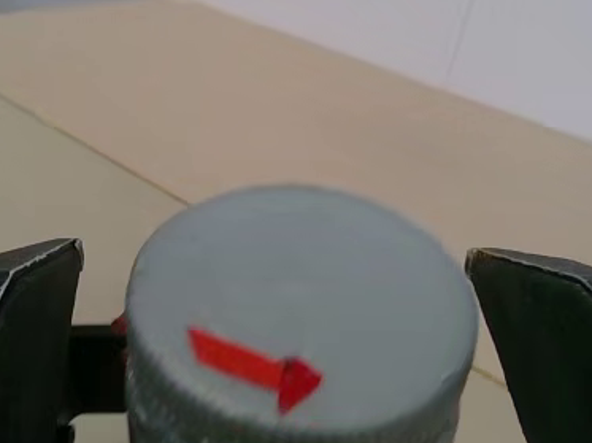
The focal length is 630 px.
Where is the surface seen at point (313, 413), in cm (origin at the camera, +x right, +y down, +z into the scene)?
(0.2, 1.9, 6.5)

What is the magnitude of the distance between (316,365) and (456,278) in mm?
26

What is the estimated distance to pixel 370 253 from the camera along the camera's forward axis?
0.084 meters

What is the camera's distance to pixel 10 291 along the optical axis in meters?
0.069

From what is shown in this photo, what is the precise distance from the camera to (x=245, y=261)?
79 millimetres

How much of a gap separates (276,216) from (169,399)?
3.0 cm

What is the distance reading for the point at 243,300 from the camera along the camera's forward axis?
7.4 centimetres

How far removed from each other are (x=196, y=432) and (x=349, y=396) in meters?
0.017

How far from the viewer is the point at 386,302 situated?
7.8 cm

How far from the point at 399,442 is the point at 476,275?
0.125 feet

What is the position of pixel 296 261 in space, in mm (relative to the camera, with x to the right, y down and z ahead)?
(0, 5, 80)

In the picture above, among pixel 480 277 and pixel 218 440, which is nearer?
pixel 218 440

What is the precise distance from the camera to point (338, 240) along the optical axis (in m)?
0.085

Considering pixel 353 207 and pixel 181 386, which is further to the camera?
pixel 353 207

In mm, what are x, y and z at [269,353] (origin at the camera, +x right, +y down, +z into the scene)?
(-3, 14, 69)

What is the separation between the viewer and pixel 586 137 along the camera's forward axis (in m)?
0.603

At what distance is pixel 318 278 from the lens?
0.079 meters

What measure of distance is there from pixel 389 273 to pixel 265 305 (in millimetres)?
18

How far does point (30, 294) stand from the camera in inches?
2.87
